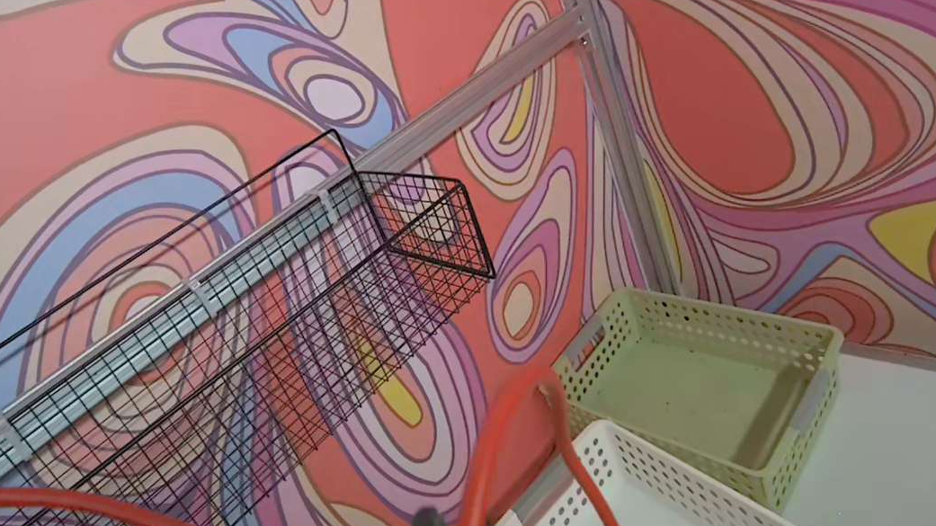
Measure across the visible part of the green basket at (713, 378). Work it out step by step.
Actual size ≈ 30.8 cm
Opposite edges: (579, 335), (820, 425)
Size in pixels = √((820 − 579)² + (425 − 335)²) = 257 px
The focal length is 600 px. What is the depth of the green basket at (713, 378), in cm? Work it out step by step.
Depth = focal length × actual size / size in pixels = 600 × 30.8 / 257 = 71.9 cm
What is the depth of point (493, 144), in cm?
75.0
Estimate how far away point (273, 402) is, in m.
0.582
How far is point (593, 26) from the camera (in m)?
0.809
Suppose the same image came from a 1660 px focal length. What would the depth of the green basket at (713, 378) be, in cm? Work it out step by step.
Depth = focal length × actual size / size in pixels = 1660 × 30.8 / 257 = 198.9 cm
